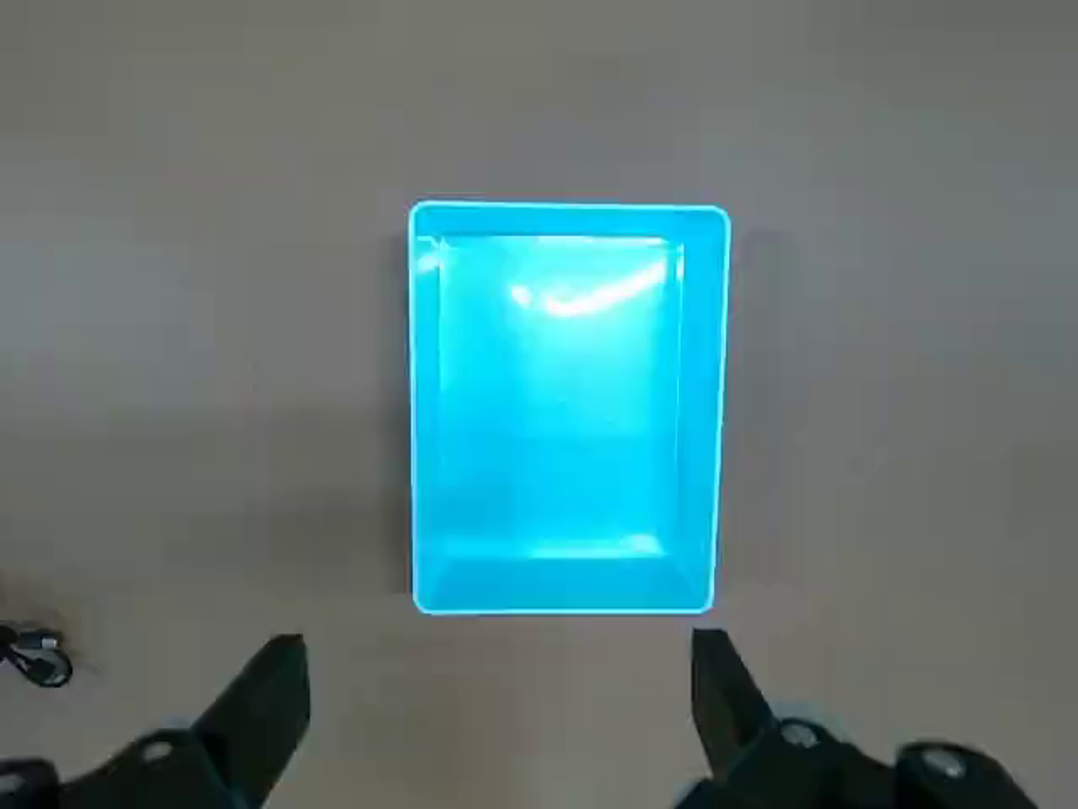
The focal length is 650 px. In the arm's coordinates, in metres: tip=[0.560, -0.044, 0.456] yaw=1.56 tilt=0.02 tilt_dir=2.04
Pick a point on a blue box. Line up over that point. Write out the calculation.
Blue box: pixel (565, 407)
Where the gripper would land: (523, 416)
Error right in the image ≈ 0.038 m
Error up in the image ≈ 0.007 m
Image right, in the arm's axes = (cos(yaw), sin(yaw)) = (cos(1.56), sin(1.56)) = (0.011, 1.000)
Image up, in the arm's axes = (-sin(yaw), cos(yaw)) = (-1.000, 0.011)
Move = error right × image right + error up × image up = 0.038 × (0.011, 1.000) + 0.007 × (-1.000, 0.011) = (-0.007, 0.038) m
Goal = tip + move = (0.560, -0.044) + (-0.007, 0.038) = (0.553, -0.006) m
Length of the move = √((-0.007)² + 0.038²) = 0.039 m
Lined up already (within 0.02 m)? 0.039 ≥ 0.02, so no
